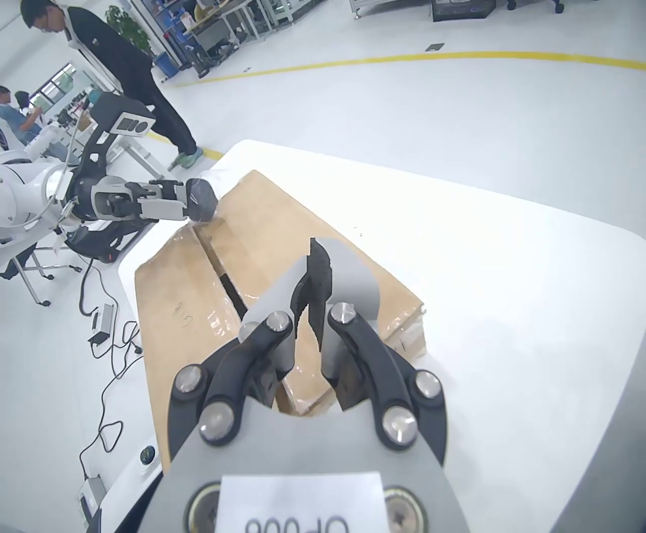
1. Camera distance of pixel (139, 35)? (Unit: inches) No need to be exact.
153 inches
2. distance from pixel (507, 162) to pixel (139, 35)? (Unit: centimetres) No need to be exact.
597 centimetres
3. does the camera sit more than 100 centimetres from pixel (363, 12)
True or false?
true
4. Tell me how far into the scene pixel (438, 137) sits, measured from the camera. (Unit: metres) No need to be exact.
1.29 metres
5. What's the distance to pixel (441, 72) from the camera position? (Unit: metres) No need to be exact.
1.56 metres
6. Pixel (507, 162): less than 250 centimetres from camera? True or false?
true
